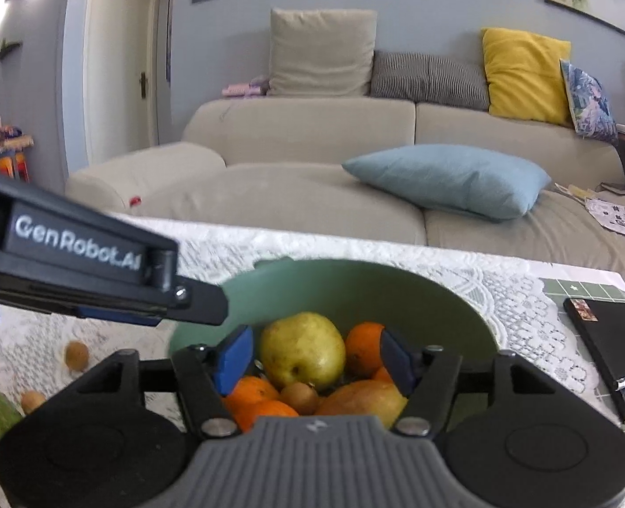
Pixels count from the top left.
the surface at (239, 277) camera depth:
24.6 cm.
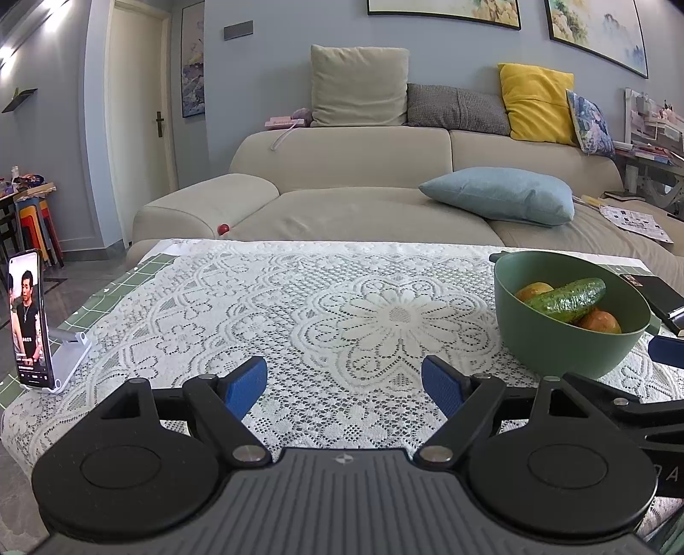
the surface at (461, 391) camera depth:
9.8 cm.
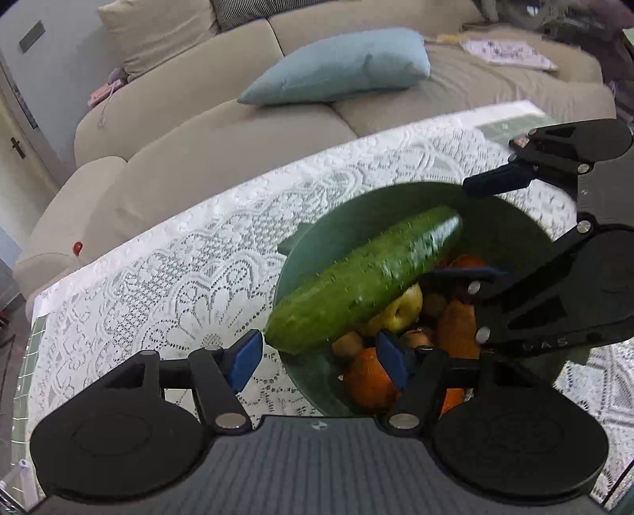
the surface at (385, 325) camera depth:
19.3 cm.
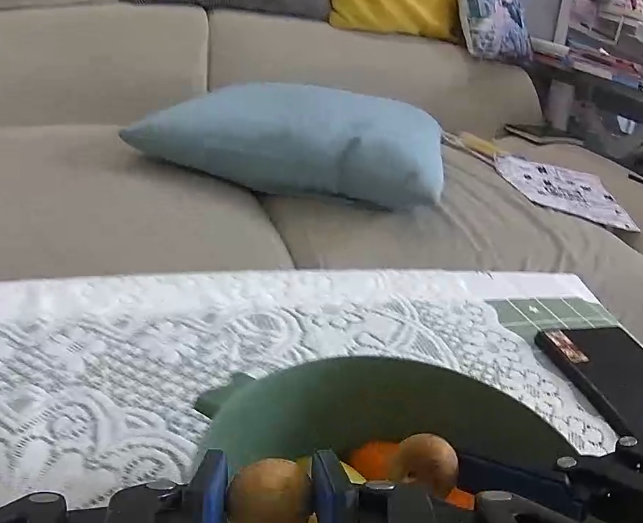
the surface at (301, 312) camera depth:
47.9 cm.
